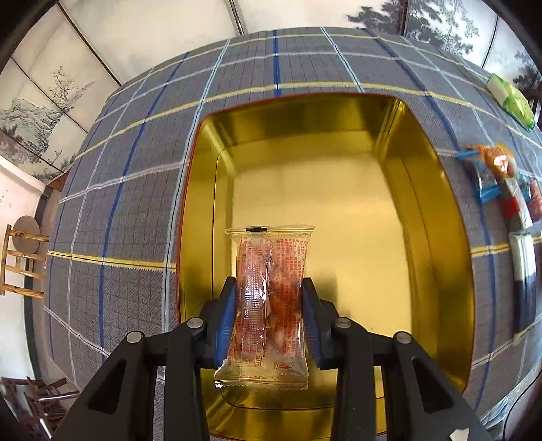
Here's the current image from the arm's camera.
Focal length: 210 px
what is distance of pixel 154,215 to the camera
(in metres) Tell me briefly. Pixel 154,215 sits about 0.189 m away.
When you look at this picture and think about how far things are from the camera, which would you say is nearer, pixel 99,203 or pixel 269,404? Tell me briefly. pixel 269,404
Please estimate how far pixel 154,215 lies from pixel 99,203. (in metres) Tell me briefly. My estimate is 0.126 m.
From where this photo was taken, how far away is pixel 146,253 in metres? Tell me briefly. Estimated at 0.177 m.
what is distance of pixel 213,227 to the camera
(in metres) Tell me briefly. Roughly 0.164 m from the viewpoint.
Need depth of pixel 240,374 from the camera. (in metres) Tell me briefly. 0.092 m from the camera.
Give me the depth of pixel 319,358. (in metres) Tell me briefly. The camera is 0.067 m from pixel 319,358.
